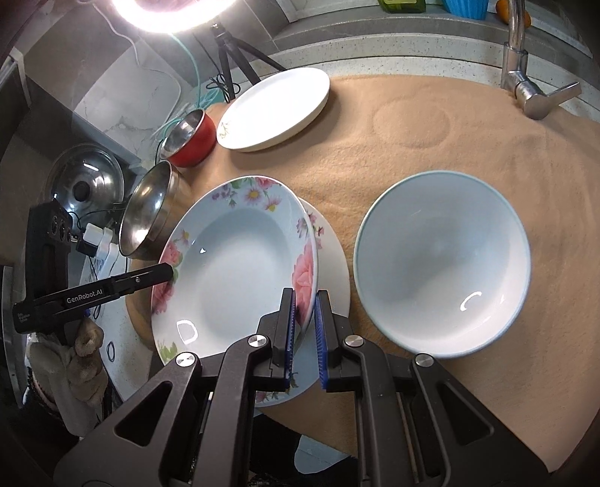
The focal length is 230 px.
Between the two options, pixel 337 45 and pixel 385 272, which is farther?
pixel 337 45

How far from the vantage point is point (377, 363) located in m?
0.064

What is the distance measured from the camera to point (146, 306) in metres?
0.289

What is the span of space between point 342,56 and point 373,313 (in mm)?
472

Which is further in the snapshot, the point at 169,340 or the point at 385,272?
the point at 169,340

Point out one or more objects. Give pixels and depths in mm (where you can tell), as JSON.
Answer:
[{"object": "white bowl", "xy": [443, 277], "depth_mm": 134}, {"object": "tan mat", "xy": [468, 130], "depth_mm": 172}, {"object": "pot lid", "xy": [86, 184]}, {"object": "faucet", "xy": [534, 100]}]

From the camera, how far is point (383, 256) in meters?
0.135

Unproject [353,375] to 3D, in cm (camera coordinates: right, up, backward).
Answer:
(1.7, -4.5, -6.5)

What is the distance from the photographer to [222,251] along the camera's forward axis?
0.202m

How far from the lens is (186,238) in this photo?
212mm

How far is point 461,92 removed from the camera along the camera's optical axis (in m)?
0.189

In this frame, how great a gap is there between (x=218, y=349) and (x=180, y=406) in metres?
0.132

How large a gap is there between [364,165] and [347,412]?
21.9cm

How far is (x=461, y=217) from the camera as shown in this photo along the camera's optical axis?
12.4 cm

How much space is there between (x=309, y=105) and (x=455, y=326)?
11.38 inches

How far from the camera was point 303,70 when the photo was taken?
28.5 cm

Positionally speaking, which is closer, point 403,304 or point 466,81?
point 403,304

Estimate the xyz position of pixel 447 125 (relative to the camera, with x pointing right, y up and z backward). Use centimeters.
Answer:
(15.2, 11.8, -18.6)
